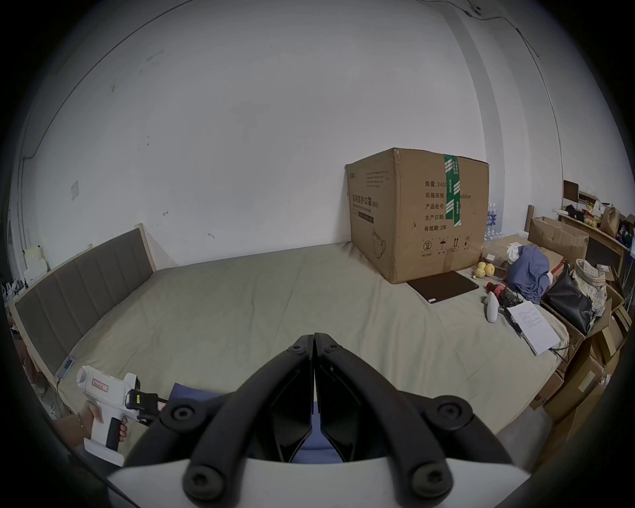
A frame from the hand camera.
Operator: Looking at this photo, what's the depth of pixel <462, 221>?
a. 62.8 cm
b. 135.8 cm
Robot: a. 62.8 cm
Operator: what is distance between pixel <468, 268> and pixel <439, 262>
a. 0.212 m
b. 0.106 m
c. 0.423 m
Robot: a. 0.212 m
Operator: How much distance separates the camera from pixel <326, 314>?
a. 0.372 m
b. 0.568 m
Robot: b. 0.568 m
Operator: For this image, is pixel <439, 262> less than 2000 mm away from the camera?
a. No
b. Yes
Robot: b. Yes
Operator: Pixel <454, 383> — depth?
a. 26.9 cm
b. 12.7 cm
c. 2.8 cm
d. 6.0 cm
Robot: a. 26.9 cm
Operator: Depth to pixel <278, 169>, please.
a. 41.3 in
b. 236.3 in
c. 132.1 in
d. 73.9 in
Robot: a. 41.3 in
